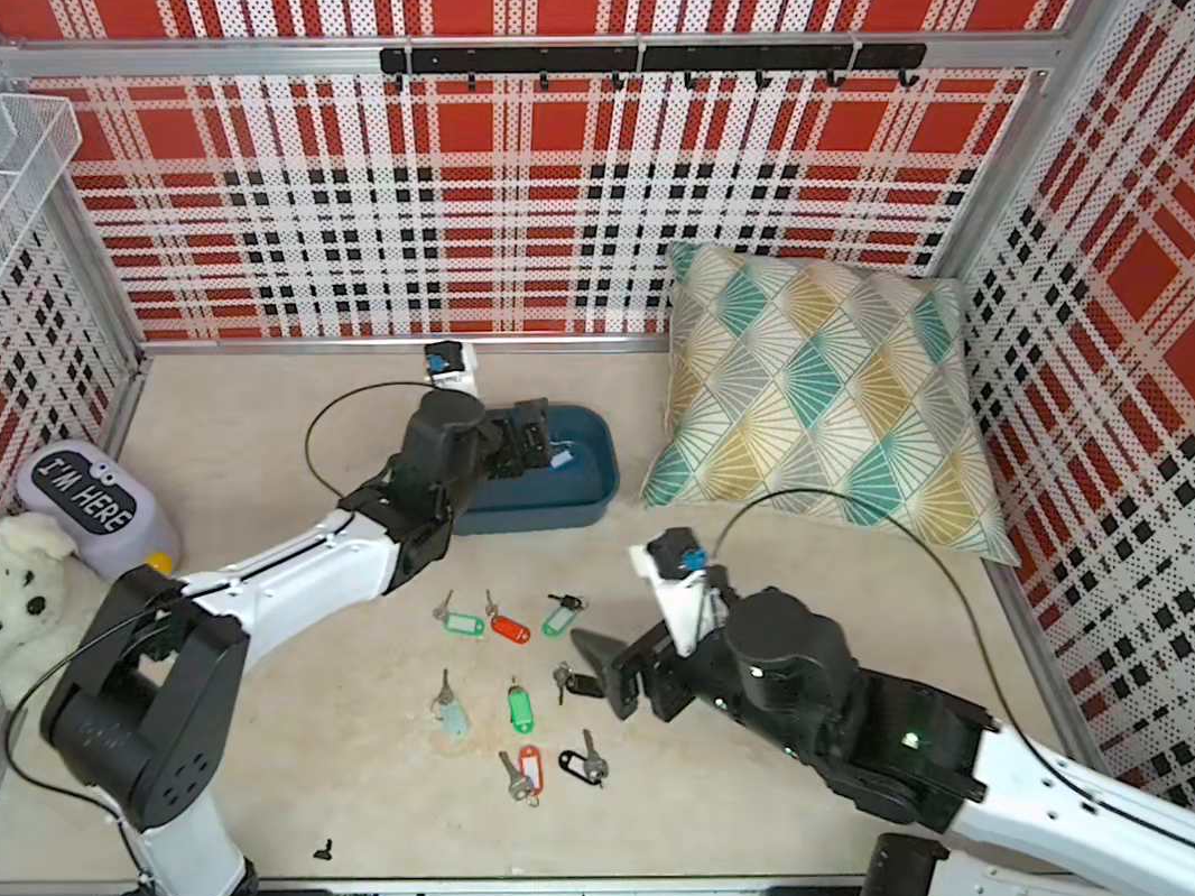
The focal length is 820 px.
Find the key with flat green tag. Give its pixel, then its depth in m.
(466, 626), 0.949 m
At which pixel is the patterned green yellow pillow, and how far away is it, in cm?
(771, 394), 96.8 cm
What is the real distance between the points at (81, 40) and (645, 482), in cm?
81.8
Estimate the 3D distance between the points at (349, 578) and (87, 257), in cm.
75.1
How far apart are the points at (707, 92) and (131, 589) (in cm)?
83.9
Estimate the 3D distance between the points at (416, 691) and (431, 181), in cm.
63.9
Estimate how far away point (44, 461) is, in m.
0.97
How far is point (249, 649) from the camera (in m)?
0.48
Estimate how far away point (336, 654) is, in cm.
92.8
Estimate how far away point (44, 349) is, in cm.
105.5
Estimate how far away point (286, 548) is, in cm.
57.9
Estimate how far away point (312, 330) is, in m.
1.28
